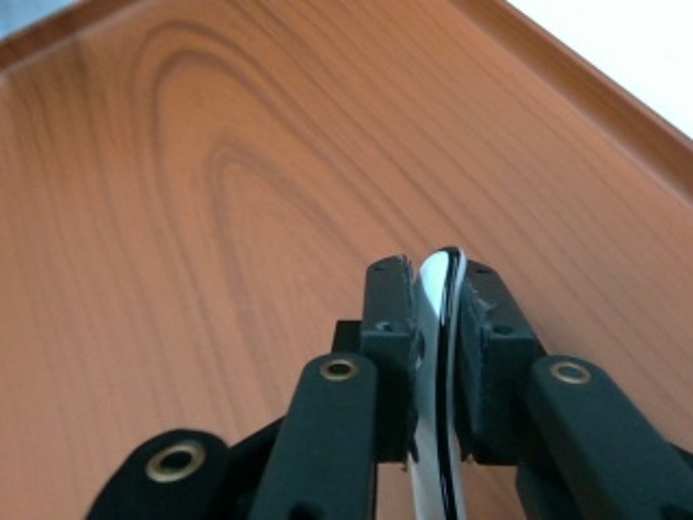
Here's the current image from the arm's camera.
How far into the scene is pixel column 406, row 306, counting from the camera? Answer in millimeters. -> about 81 millimeters
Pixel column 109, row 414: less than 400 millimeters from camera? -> yes
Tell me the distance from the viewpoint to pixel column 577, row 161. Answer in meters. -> about 0.147 meters
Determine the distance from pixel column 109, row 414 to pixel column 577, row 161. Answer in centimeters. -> about 16.6 centimeters
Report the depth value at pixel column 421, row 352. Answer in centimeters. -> about 8.3 centimeters
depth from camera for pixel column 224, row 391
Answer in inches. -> about 5.6 inches
